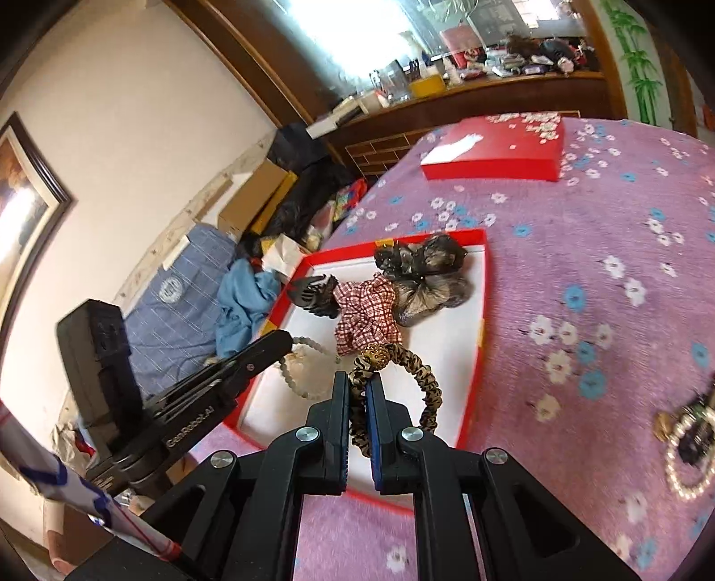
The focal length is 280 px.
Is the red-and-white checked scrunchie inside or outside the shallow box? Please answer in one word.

Inside

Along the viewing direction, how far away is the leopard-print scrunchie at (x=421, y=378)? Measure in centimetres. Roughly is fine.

I'd say 13 centimeters.

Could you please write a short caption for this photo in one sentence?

A robot gripper holds a patterned hair tie above a table with a flowered cloth in a cluttered room.

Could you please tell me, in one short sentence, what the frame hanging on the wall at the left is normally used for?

It is normally used to hold and display a picture.

